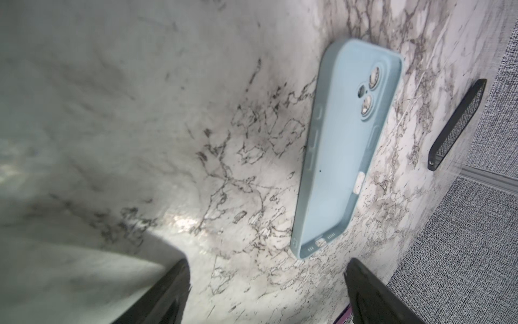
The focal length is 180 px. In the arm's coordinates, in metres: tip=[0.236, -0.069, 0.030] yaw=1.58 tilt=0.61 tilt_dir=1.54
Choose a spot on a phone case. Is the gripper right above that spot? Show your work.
Phone case: at (344, 128)
Spot straight below the gripper: (240, 237)
Offset right in the picture ≈ 0.086 m
Offset up in the picture ≈ 0.050 m
Picture right, in the arm's axes = (cos(yaw), sin(yaw)) = (cos(1.58), sin(1.58)) = (-0.009, 1.000)
Picture up, in the arm's axes = (-sin(yaw), cos(yaw)) = (-1.000, -0.009)
Move = offset right × picture right + offset up × picture up = 0.086 × (-0.009, 1.000) + 0.050 × (-1.000, -0.009) = (-0.051, 0.086) m
Target = tip + move = (0.236, -0.069) + (-0.051, 0.086) = (0.185, 0.017) m
Length of the move = √((-0.051)² + 0.086²) = 0.100 m
Lined up (within 0.02 m)? 0.100 ≥ 0.02, so no
